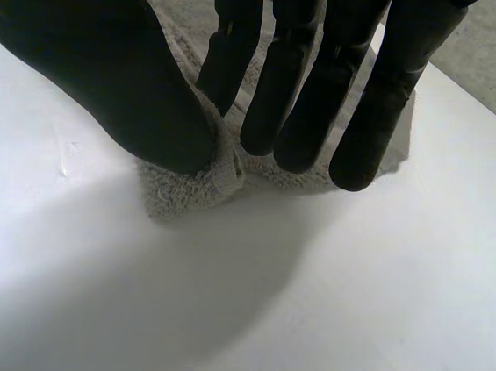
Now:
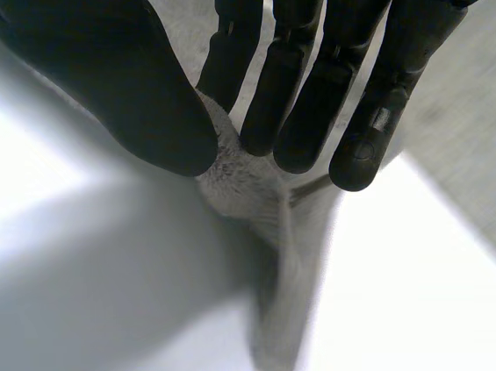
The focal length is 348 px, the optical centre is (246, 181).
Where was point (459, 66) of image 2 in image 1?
out of view
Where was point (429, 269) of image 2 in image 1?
out of view
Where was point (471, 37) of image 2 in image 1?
out of view
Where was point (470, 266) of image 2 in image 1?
out of view
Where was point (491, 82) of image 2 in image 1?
out of view
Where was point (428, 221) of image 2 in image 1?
out of view
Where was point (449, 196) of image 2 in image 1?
out of view
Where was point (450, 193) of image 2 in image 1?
out of view
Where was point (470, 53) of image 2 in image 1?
out of view
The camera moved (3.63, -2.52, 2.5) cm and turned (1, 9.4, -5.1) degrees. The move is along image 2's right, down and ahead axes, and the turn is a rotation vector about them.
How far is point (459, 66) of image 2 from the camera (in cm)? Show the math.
Match in image 1: out of view, so can't triangulate
Depth ≈ 51.2 cm
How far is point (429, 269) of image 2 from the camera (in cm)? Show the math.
Match in image 1: out of view, so can't triangulate
Depth ≈ 41.8 cm
